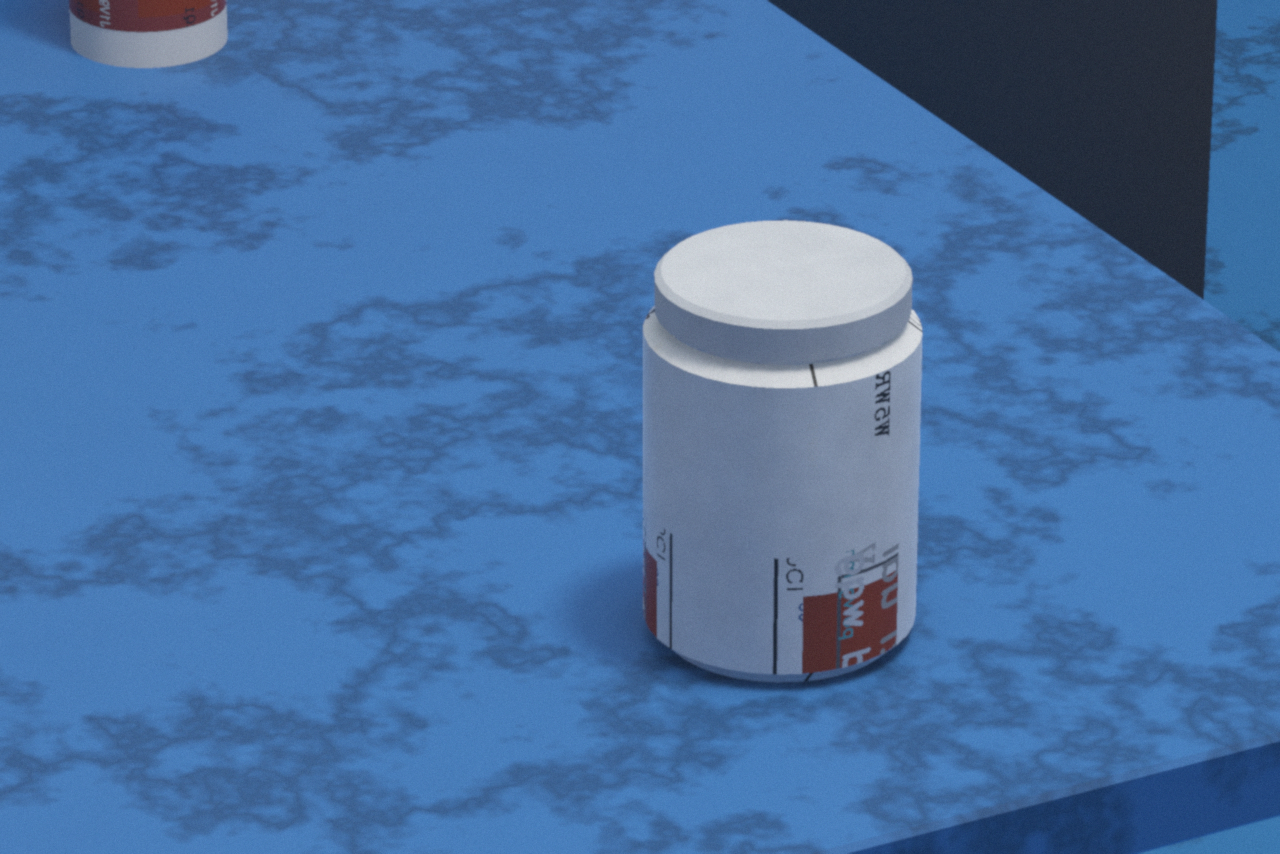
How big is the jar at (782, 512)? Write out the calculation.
Real size ~ 14.4 cm
Edges: (782, 221), (782, 681)
Apparent size = 681 - 221 = 460 px
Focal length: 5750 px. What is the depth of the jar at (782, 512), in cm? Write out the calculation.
Depth = focal length * real size / apparent size = 5750 * 14.4 / 460 = 180.0 cm
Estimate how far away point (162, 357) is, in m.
2.006
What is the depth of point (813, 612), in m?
1.773
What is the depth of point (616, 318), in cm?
203.6
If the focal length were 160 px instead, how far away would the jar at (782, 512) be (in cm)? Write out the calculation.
Depth = focal length * real size / apparent size = 160 * 14.4 / 460 = 5.0 cm
